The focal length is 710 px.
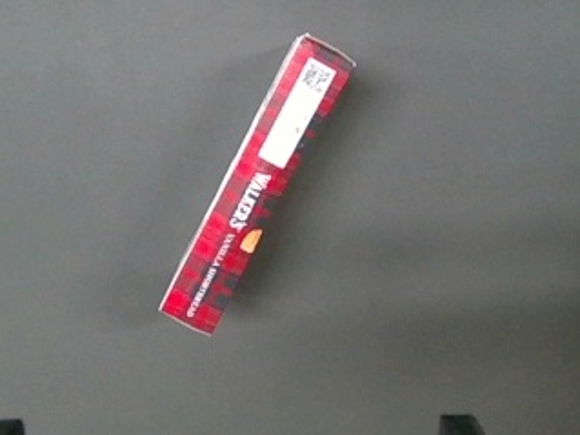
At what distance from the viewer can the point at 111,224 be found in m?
0.562

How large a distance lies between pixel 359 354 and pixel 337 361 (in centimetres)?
1.9

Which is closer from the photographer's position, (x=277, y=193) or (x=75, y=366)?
(x=277, y=193)

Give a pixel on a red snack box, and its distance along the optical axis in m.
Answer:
(257, 186), 0.477 m

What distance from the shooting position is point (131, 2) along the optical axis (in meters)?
0.530

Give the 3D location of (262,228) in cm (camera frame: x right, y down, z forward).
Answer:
(-1.9, 0.7, 49.4)

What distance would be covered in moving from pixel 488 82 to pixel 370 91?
9.3 centimetres

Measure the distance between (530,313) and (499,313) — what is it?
26 millimetres

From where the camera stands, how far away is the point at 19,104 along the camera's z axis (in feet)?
1.774

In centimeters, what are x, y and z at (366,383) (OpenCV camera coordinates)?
(6.3, 13.7, 59.2)

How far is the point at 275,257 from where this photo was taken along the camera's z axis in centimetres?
56.9

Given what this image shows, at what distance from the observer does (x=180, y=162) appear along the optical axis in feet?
1.817

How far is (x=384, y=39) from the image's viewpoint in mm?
541

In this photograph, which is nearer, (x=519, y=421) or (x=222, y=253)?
(x=222, y=253)

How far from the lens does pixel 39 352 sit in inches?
22.75

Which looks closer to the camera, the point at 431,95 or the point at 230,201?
the point at 230,201

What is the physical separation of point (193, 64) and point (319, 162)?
12.4 cm

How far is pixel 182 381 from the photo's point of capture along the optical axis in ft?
1.918
